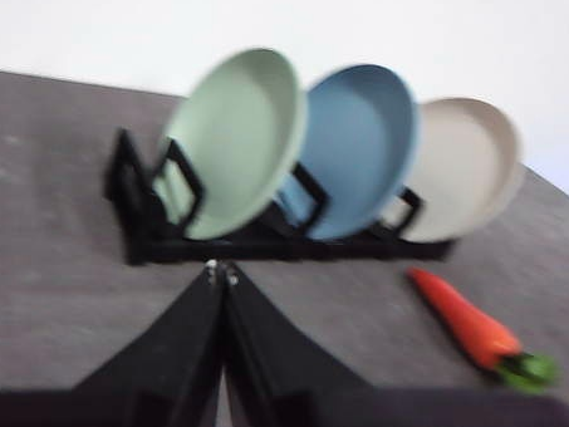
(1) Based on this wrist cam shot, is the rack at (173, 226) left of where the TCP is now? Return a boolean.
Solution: true
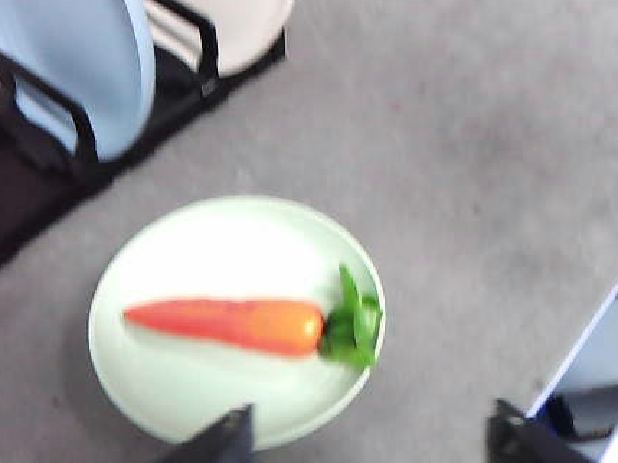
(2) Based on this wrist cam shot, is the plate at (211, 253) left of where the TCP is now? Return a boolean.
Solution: true
